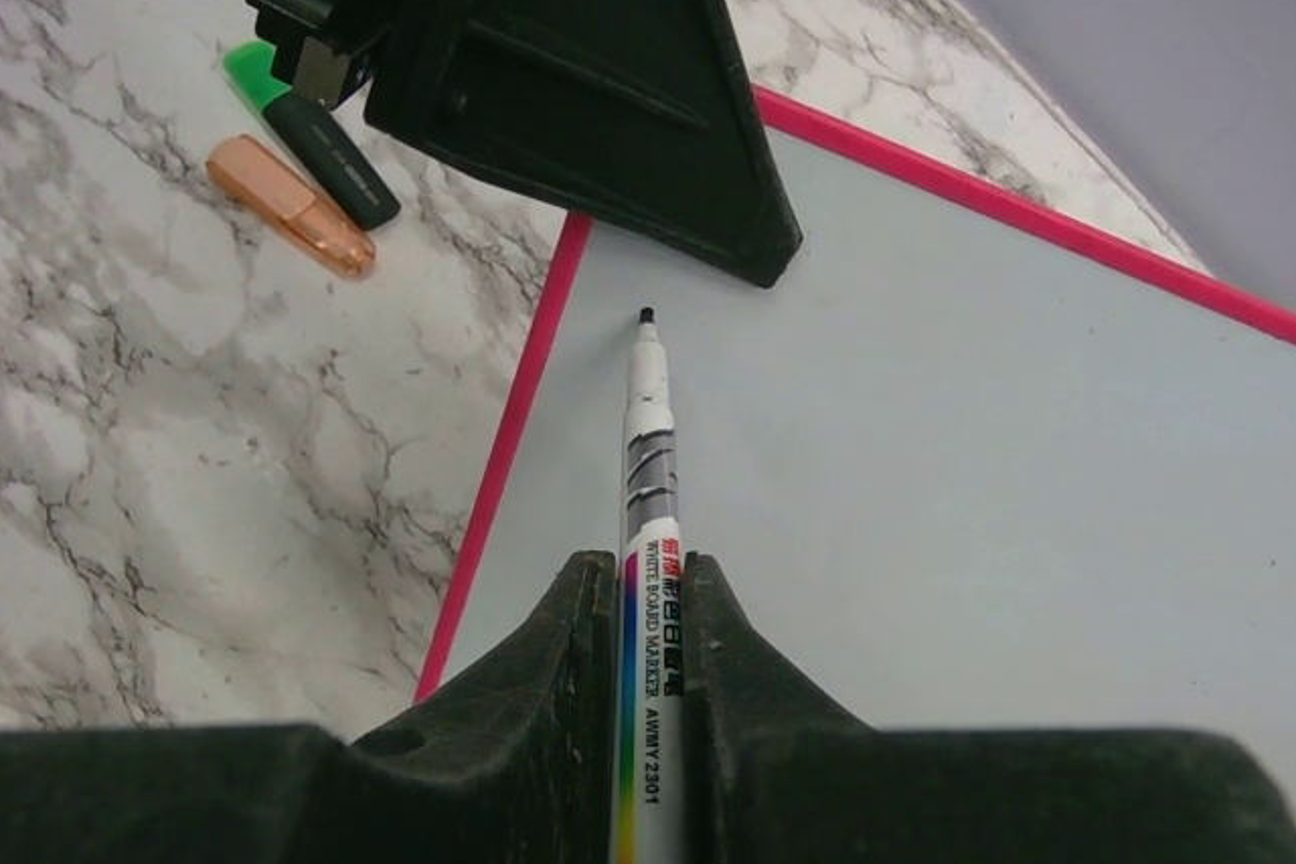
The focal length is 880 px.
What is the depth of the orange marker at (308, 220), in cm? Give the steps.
Real size ≈ 8.8 cm
Edges: (217, 146), (369, 270)
Size in the image = √((369 - 217)² + (270 - 146)²) = 196 px
Depth = focal length · real size / size in the image = 880 · 8.8 / 196 = 39.5 cm
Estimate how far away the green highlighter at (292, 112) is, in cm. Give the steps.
Real size ≈ 11.1 cm
Edges: (237, 49), (387, 221)
Size in the image = √((387 - 237)² + (221 - 49)²) = 228 px
Depth = focal length · real size / size in the image = 880 · 11.1 / 228 = 42.8 cm
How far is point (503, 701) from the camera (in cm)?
8.4
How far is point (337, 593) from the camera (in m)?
0.366
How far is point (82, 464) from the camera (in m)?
0.352
